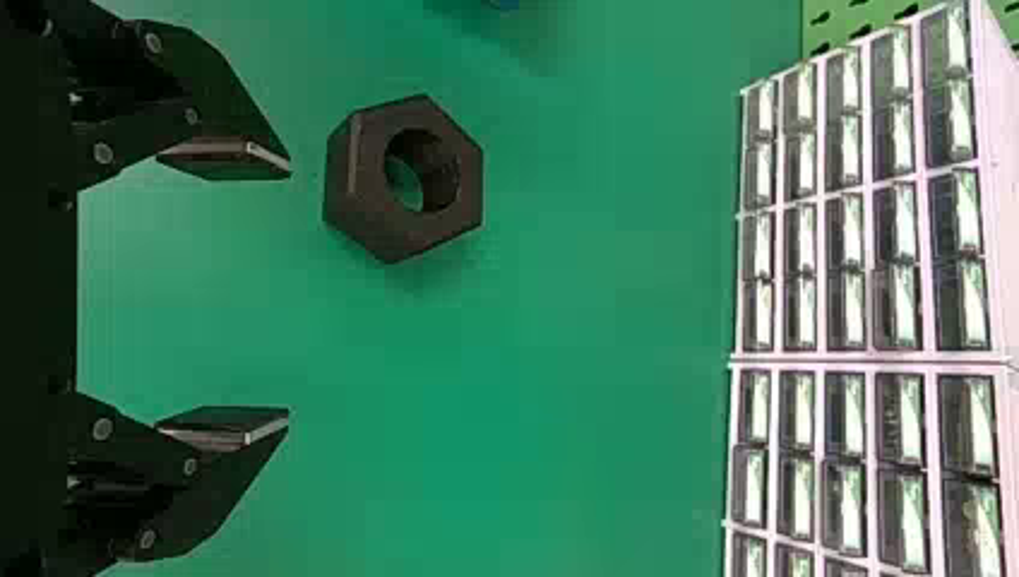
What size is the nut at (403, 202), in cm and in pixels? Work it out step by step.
Real size: about 9.1 cm
Endpoints: (403, 99), (403, 258)
Apparent size = 258 - 99 = 159 px
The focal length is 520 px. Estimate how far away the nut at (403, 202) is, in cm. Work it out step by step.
Distance from the camera = focal length * real size / apparent size = 520 * 9.1 / 159 = 29.8 cm
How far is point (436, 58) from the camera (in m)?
0.373
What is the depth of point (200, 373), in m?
0.267
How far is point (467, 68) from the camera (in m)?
0.390
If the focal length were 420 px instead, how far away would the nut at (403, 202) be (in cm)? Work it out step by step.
Distance from the camera = focal length * real size / apparent size = 420 * 9.1 / 159 = 24.0 cm
